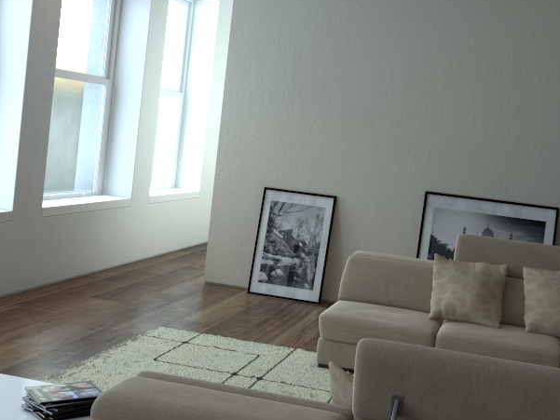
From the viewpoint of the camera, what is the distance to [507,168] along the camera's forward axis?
7153 mm

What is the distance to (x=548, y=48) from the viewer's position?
6.98 metres

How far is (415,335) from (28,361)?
2.36 metres

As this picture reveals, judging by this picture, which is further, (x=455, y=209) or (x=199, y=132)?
(x=199, y=132)

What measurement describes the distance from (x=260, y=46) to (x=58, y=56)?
71.7 inches

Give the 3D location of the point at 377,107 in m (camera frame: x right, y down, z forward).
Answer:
(0.89, -0.93, 7.46)

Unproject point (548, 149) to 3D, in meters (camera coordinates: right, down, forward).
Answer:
(2.34, -0.53, 7.04)

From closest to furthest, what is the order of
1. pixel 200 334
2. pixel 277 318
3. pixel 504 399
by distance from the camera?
pixel 504 399 < pixel 200 334 < pixel 277 318

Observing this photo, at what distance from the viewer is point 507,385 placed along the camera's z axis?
238cm

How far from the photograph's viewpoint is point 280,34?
25.2ft

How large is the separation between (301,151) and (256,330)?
1.99 m

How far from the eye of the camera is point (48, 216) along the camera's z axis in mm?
7182

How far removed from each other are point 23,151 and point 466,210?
12.2 ft

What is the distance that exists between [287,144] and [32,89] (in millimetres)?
2300

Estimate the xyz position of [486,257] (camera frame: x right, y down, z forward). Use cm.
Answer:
(147, 34, 579)

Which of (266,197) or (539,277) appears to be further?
(266,197)

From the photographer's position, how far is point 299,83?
7666 mm

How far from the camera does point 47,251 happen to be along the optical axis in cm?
724

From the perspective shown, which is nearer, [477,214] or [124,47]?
[477,214]

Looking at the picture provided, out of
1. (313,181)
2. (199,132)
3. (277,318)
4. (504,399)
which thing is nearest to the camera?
(504,399)

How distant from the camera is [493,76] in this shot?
7139mm

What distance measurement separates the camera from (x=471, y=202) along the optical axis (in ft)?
23.8

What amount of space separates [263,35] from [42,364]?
12.7 ft
